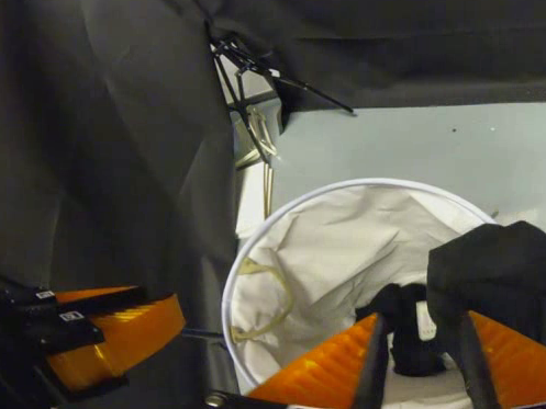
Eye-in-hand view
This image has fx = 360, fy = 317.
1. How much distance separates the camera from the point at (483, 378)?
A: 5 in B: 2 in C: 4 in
C
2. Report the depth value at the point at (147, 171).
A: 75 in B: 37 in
B
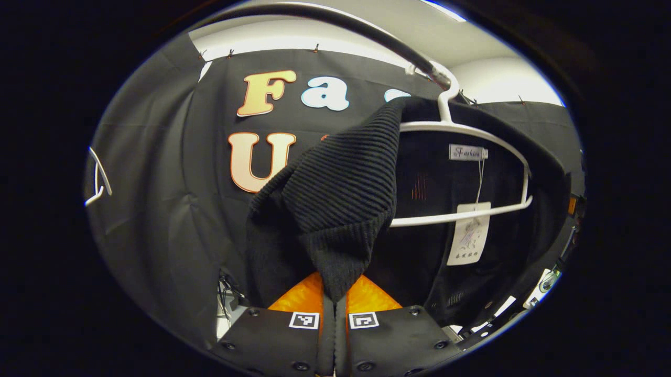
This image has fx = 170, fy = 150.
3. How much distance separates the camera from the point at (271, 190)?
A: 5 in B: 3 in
A
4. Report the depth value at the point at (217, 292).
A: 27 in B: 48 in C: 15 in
A
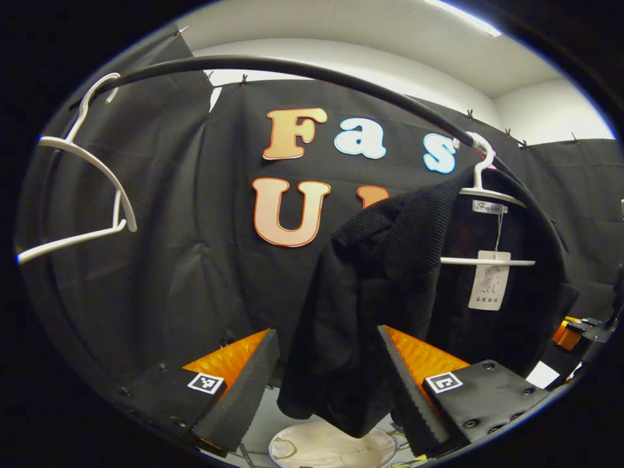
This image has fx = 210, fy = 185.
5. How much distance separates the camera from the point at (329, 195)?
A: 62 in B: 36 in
B
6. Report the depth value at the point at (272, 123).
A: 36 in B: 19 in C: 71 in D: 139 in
A
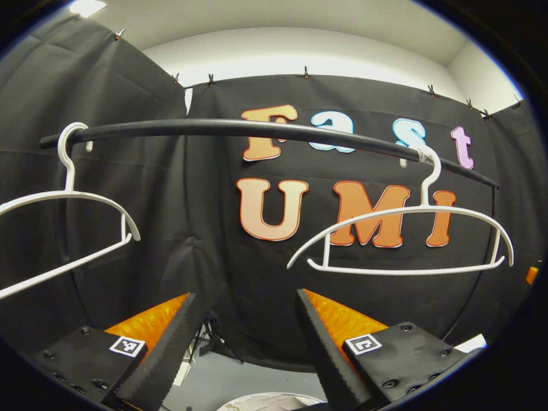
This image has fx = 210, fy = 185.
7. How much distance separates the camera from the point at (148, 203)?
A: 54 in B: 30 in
B
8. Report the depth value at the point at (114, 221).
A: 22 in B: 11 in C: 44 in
A
